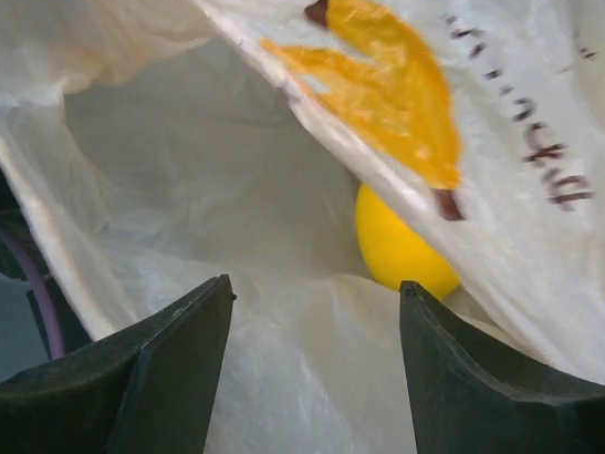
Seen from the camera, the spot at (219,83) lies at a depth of 34.8 centimeters.
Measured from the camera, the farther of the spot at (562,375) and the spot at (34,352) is the spot at (34,352).
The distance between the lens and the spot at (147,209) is 33.5 centimeters.
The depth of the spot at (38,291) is 33.2 centimeters.
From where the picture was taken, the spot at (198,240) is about 32.9 centimeters away.
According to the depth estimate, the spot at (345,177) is 32.1 centimeters from the camera.
